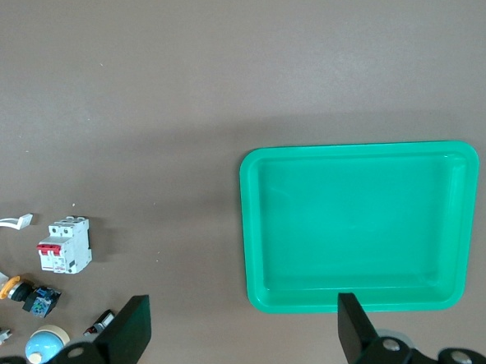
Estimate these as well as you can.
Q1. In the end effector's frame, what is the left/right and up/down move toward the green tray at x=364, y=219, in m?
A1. right by 0.17; down by 0.03

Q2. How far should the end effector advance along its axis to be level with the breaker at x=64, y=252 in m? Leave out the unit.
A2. 0.28

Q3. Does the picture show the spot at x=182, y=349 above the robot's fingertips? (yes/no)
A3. No

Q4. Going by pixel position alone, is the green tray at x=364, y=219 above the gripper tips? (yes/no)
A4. Yes

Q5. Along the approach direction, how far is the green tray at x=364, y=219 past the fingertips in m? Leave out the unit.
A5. 0.32

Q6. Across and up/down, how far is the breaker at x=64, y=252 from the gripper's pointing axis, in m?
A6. left by 0.27; down by 0.07

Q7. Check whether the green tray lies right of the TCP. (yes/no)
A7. Yes

